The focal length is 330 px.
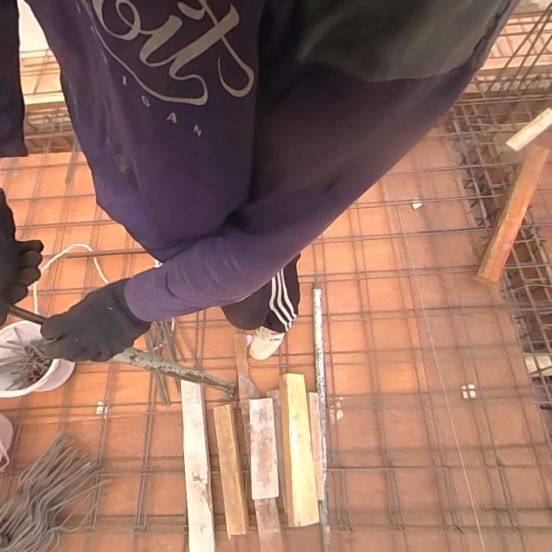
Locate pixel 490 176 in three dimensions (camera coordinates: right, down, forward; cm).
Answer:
(101.7, -47.4, 157.1)

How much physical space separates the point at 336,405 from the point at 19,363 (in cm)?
107.3

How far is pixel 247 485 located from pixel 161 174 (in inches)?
41.57

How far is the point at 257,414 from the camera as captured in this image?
3.313ft

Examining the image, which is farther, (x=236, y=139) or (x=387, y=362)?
(x=387, y=362)

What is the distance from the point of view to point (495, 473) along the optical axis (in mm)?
1033

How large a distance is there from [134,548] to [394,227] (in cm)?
142.0

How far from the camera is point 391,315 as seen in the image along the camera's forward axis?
123.9 centimetres

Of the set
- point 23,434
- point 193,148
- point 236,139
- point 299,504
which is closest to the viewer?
point 236,139

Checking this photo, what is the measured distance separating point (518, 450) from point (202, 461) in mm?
1058

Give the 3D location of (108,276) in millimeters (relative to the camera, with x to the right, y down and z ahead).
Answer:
(-676, 1, 1338)

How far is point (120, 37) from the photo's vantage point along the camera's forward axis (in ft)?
0.574

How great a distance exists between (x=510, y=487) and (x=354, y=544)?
49.9cm

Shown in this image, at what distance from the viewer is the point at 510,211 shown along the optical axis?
1.270 meters

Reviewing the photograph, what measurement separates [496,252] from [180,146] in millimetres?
1286

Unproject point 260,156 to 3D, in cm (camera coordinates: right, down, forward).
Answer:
(-1.1, -8.2, 22.6)

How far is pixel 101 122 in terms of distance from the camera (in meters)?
0.319

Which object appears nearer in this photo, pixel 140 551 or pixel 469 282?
pixel 140 551

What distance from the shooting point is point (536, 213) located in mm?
1427

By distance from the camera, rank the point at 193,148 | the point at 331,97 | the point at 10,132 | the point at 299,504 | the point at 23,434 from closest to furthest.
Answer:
the point at 331,97 < the point at 193,148 < the point at 10,132 < the point at 299,504 < the point at 23,434

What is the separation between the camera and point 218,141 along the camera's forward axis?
0.715ft

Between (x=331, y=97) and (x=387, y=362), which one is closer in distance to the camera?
(x=331, y=97)

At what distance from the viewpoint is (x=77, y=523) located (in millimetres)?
1028
